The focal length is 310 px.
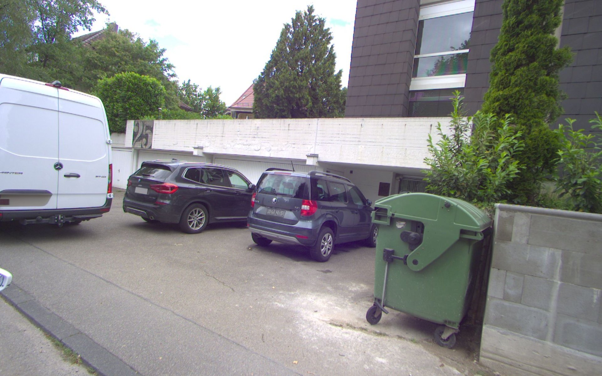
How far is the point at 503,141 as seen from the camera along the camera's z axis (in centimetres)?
396

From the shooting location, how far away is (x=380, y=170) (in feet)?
35.1

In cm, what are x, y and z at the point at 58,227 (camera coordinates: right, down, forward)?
(-506, 63, 642)

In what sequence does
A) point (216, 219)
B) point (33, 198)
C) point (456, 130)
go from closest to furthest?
point (456, 130)
point (33, 198)
point (216, 219)

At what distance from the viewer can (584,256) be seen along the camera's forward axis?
247 centimetres

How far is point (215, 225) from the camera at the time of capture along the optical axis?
8.81 m

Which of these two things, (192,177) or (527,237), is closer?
(527,237)

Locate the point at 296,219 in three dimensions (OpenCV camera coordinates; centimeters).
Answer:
(-11, 41, 569)

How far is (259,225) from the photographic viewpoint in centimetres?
597

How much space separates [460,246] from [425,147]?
19.3ft

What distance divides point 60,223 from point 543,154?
7.50 meters

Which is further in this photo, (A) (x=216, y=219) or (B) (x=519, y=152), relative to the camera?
(A) (x=216, y=219)

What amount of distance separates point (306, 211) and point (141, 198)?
3.74m

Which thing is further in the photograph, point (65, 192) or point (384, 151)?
point (384, 151)

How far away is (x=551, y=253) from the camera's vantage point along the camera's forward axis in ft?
8.42

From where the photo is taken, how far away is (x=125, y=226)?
7.31m

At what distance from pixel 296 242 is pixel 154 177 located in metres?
3.66

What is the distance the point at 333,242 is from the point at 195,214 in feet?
11.0

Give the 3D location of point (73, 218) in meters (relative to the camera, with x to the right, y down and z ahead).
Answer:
(-4.06, 0.38, 5.48)

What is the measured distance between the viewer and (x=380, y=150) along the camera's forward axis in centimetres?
886

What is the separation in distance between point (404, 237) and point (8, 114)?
6.02m

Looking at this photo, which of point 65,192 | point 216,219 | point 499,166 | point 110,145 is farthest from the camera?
point 216,219

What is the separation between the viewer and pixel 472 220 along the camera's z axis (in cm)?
277
